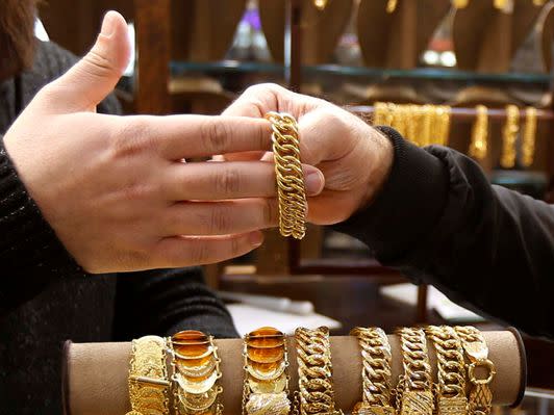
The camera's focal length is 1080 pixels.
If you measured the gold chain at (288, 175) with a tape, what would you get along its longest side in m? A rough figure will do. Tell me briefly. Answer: I'd guess 0.07 meters.
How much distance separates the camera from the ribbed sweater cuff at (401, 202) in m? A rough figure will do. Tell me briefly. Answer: It's roughly 0.76 meters from the lens.
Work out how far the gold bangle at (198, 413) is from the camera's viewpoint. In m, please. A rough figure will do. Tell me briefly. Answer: Somewhere near 0.62 meters.
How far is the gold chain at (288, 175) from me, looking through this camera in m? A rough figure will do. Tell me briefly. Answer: Approximately 0.62 meters.
